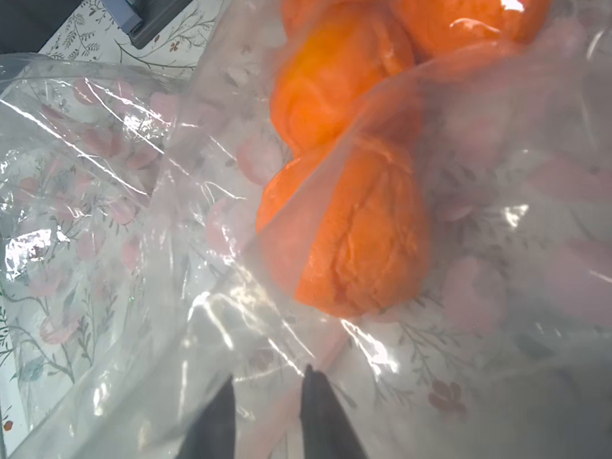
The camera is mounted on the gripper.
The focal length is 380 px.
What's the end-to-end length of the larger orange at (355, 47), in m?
0.073

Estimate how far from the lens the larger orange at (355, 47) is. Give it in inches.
6.9

